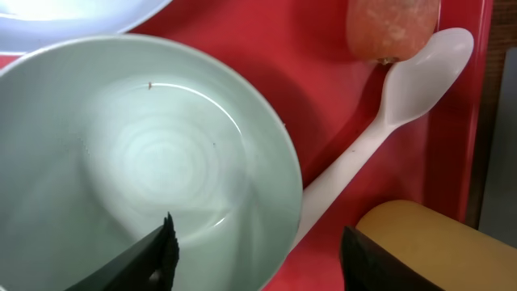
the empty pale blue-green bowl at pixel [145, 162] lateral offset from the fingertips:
left: 2.3 in
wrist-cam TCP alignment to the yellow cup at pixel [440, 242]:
right: 3.2 in, down: 0.6 in
